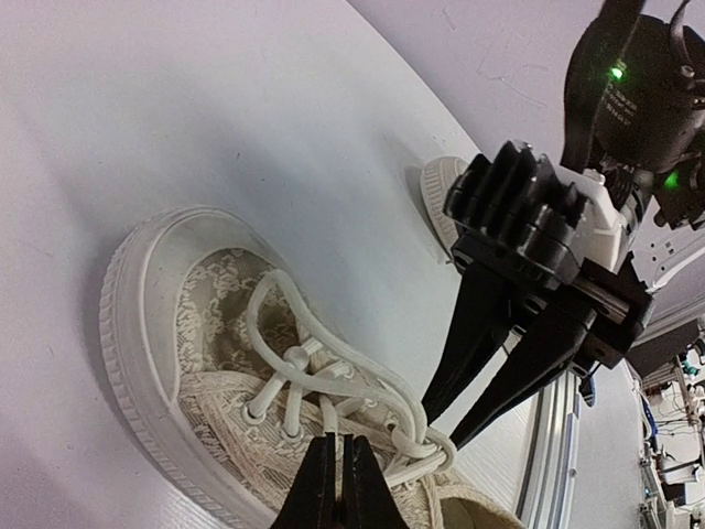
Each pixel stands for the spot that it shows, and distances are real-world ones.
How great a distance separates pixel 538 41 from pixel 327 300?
1.924ft

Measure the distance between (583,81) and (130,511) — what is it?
210 mm

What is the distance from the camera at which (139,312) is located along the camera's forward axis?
116 millimetres

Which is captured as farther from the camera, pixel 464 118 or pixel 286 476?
pixel 464 118

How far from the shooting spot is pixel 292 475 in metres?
0.116

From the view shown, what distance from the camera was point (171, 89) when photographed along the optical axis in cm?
23.0

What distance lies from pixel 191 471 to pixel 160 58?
0.272 metres

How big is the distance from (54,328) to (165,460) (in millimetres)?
74

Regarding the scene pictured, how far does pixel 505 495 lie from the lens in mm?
261

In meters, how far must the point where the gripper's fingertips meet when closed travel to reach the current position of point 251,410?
0.043

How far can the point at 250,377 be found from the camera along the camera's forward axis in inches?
5.00

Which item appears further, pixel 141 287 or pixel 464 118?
pixel 464 118

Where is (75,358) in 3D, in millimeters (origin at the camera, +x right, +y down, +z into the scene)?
(-114, 43, 128)

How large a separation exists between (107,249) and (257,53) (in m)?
0.251

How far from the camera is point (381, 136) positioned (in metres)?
0.393

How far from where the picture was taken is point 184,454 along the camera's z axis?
0.112 m

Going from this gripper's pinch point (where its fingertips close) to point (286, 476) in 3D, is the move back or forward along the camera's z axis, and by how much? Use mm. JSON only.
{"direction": "forward", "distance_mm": 22}

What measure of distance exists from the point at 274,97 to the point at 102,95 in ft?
0.492

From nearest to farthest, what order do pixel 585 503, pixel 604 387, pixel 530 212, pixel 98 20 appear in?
pixel 530 212 → pixel 98 20 → pixel 585 503 → pixel 604 387

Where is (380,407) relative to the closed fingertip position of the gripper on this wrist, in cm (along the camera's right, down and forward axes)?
(1.5, 0.8, 4.8)

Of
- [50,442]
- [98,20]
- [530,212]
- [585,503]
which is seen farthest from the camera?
[585,503]

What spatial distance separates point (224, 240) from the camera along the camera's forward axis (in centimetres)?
14.6

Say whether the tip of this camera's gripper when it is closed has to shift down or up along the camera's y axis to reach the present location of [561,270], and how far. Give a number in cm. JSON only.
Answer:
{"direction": "up", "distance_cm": 4.9}

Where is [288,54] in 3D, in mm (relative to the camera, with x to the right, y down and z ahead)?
(-58, -213, 353)

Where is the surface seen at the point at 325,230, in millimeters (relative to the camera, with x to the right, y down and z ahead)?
(-12, -19, 266)

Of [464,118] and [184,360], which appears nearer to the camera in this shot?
[184,360]

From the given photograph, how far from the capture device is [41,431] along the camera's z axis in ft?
0.344
